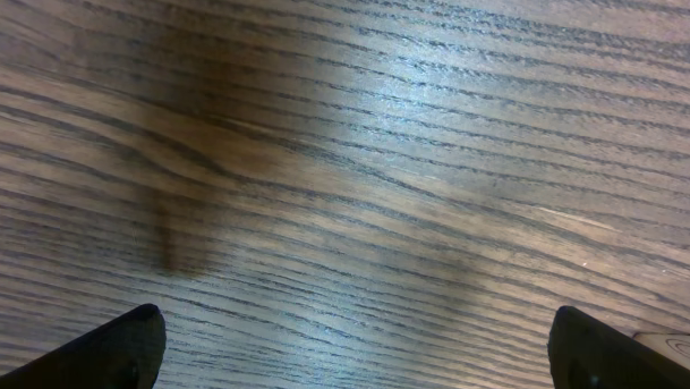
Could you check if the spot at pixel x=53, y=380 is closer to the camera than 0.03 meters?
no

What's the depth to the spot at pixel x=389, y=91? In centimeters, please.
Roughly 10.4 centimeters.

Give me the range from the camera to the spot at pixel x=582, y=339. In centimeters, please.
The depth is 7.6 centimeters.

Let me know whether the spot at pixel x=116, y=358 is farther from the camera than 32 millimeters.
yes

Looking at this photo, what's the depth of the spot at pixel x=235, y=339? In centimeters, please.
12.0 centimeters or so.

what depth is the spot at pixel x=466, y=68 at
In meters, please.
Estimated at 0.105 meters.

